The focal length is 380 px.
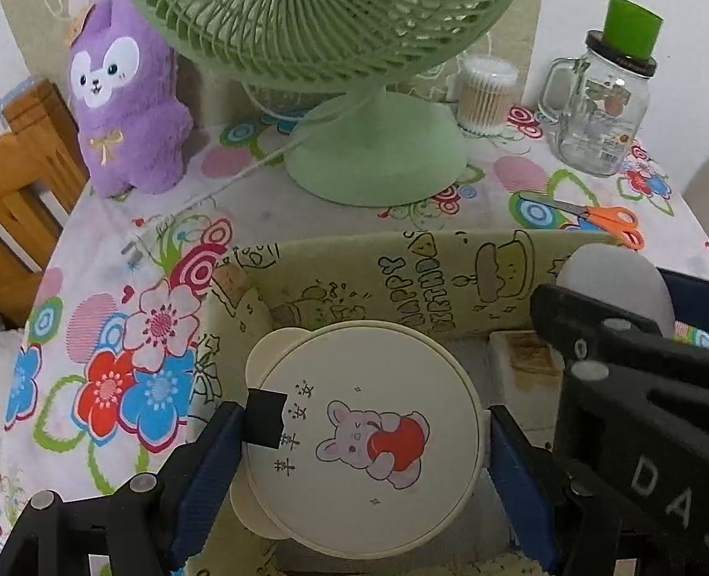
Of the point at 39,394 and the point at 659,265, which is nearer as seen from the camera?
the point at 39,394

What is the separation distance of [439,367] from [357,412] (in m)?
0.028

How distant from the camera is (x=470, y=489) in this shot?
0.094 metres

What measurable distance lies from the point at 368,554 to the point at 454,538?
4.24 inches

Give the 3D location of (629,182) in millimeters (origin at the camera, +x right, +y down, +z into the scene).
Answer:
(300, -120, 324)

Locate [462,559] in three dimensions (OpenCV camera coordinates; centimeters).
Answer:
(5.7, 14.4, 15.8)

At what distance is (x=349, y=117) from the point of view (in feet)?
1.017

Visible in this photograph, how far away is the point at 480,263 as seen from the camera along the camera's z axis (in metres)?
0.170

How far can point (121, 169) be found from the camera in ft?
1.024

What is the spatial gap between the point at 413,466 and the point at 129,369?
0.232 m

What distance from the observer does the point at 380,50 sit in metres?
0.172

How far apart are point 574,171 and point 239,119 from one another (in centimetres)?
37.8

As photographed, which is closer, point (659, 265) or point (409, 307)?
point (409, 307)

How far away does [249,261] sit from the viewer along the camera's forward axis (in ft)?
0.528

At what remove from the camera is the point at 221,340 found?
14.5 centimetres

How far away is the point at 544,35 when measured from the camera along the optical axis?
0.329 metres

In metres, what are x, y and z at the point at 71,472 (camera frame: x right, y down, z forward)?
(-0.209, 0.131, 0.194)

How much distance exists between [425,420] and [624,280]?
8.5 cm

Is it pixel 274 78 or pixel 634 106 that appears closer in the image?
pixel 274 78

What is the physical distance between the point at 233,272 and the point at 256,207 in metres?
0.177

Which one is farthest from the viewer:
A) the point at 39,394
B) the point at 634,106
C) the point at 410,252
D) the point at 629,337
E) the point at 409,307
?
the point at 634,106

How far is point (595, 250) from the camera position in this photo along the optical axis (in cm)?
11.4

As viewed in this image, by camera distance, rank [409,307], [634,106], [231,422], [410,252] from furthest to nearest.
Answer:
[634,106], [409,307], [410,252], [231,422]
